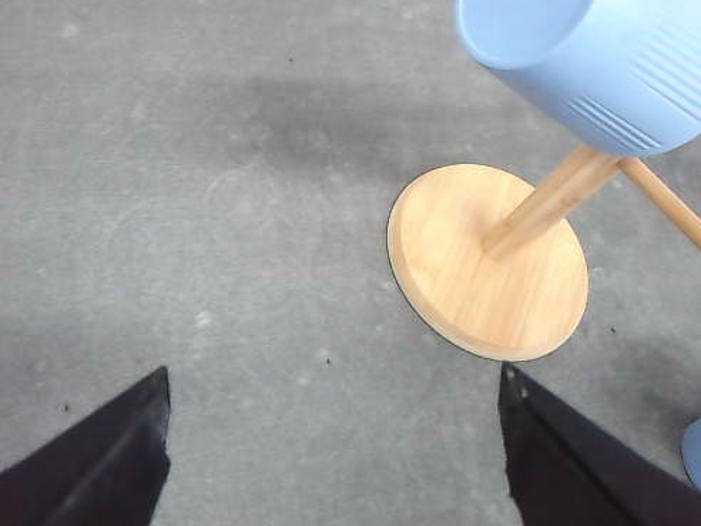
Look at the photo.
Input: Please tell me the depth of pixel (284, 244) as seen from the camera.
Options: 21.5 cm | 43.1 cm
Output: 43.1 cm
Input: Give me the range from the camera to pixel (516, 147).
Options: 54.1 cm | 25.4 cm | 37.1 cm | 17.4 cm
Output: 54.1 cm
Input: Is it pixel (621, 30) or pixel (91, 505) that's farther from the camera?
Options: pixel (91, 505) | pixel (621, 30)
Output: pixel (621, 30)
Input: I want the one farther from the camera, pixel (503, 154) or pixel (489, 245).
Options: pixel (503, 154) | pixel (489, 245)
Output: pixel (503, 154)
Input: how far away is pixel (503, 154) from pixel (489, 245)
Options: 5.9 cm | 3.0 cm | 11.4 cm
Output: 11.4 cm
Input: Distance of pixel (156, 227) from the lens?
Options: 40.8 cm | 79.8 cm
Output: 40.8 cm
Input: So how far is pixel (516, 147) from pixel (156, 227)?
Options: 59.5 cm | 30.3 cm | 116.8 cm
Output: 30.3 cm
